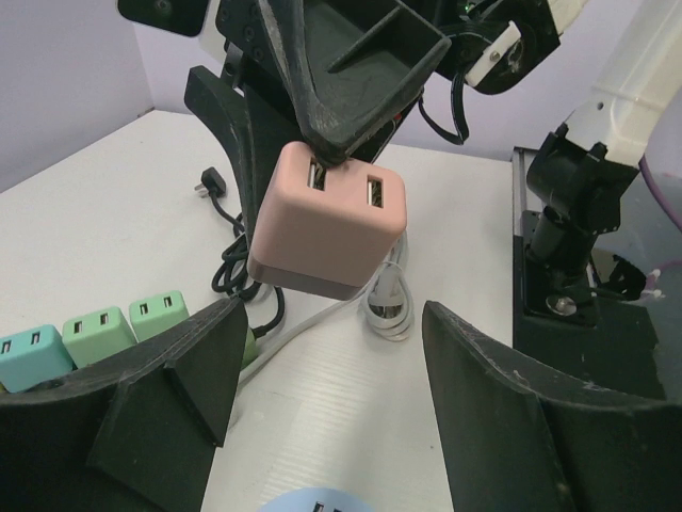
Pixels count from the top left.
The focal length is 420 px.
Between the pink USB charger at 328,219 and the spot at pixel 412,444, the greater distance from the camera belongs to the spot at pixel 412,444.
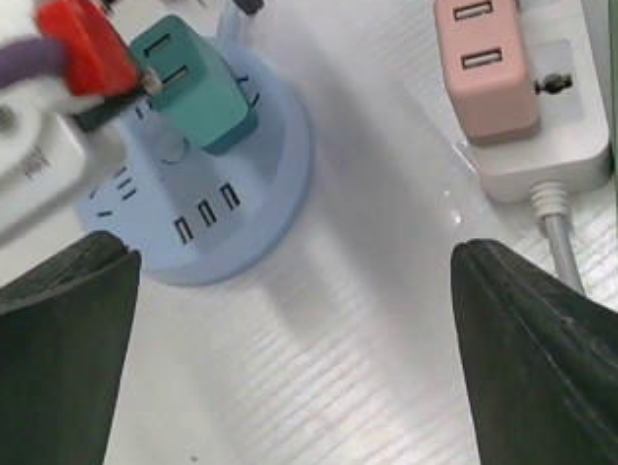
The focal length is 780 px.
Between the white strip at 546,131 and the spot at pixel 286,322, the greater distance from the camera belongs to the spot at pixel 286,322.
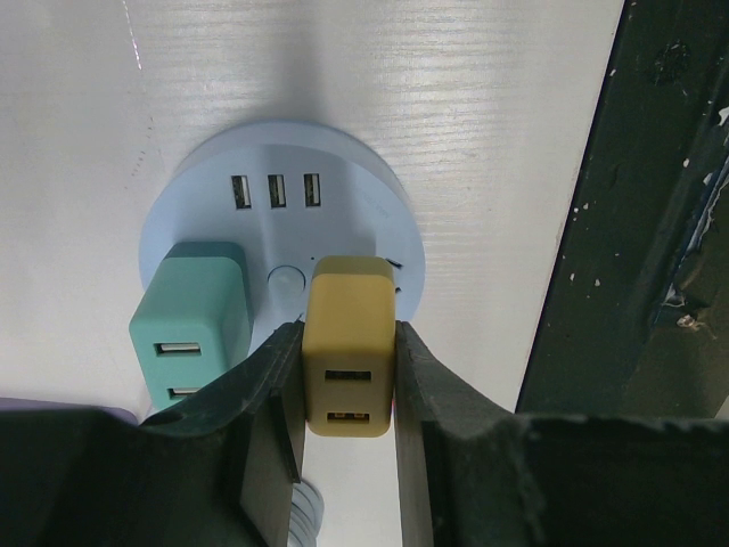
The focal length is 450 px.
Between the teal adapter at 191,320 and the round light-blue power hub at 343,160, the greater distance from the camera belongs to the round light-blue power hub.
